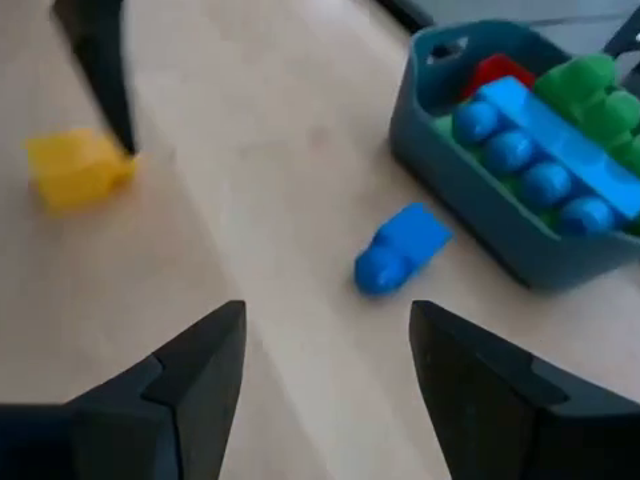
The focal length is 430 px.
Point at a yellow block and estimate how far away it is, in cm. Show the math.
Position in the image: (80, 166)
Edges: (74, 129), (91, 203)
Size in pixels = sqrt((91 - 74)**2 + (203 - 129)**2) = 76 px
Physical size ~ 4.4 cm
Distance from the camera = focal length * physical size / size in pixels = 430 * 4.4 / 76 = 24.9 cm
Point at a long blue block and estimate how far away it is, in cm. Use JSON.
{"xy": [567, 146], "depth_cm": 28.1}
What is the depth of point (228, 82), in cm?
35.8
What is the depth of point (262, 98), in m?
0.355
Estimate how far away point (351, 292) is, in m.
0.262
